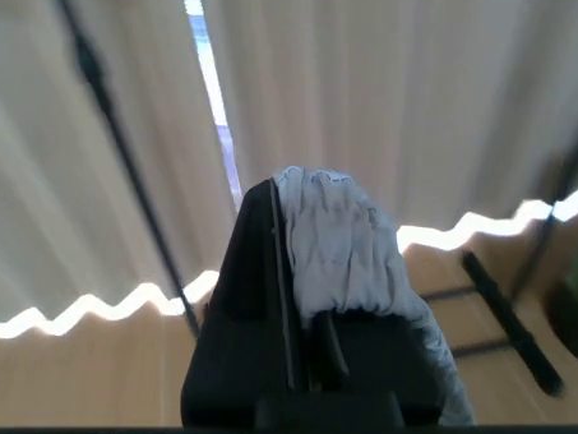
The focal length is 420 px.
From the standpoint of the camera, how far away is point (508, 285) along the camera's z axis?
1.107 metres

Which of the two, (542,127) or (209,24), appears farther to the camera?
(542,127)

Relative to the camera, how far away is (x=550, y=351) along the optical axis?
3.246 ft

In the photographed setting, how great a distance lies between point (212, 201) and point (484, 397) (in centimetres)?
74.7

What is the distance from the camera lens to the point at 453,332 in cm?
105.0

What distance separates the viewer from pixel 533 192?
117.1cm

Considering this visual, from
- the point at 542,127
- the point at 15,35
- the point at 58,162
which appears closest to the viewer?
the point at 15,35

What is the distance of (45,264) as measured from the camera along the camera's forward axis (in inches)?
40.82

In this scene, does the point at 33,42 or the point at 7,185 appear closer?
the point at 33,42

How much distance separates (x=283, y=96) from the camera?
839 mm

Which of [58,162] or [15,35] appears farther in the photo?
[58,162]

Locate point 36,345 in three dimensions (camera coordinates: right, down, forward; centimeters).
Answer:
(-70.8, 36.0, 110.5)

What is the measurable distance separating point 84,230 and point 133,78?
0.407 metres

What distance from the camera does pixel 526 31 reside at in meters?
0.832

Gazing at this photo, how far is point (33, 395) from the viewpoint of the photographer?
100.7cm

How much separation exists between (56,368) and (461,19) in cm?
124.8

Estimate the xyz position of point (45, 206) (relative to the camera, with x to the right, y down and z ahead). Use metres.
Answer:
(-0.553, -0.025, 0.896)

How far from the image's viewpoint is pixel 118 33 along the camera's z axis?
0.704 m

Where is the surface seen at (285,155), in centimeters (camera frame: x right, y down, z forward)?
(-1.0, -14.0, 93.9)

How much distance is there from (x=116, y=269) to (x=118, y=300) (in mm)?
135

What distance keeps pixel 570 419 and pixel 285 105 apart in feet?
2.870

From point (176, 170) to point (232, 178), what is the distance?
0.129 m

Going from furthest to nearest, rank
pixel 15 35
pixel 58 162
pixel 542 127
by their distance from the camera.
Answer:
1. pixel 542 127
2. pixel 58 162
3. pixel 15 35
